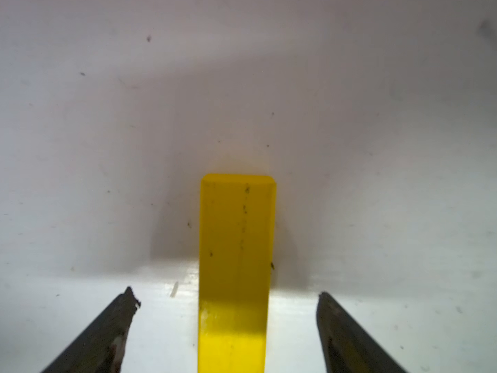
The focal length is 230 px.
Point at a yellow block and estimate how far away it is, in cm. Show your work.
Location: (236, 197)
Opposite edges: (199, 278), (270, 279)
Size in the image = √((270 - 199)² + (279 - 278)²) = 71 px
True size ≈ 2.9 cm
Depth = focal length × true size / size in the image = 230 × 2.9 / 71 = 9.4 cm
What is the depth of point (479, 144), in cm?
9.2
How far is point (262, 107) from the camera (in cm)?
9.4
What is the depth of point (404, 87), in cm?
9.1
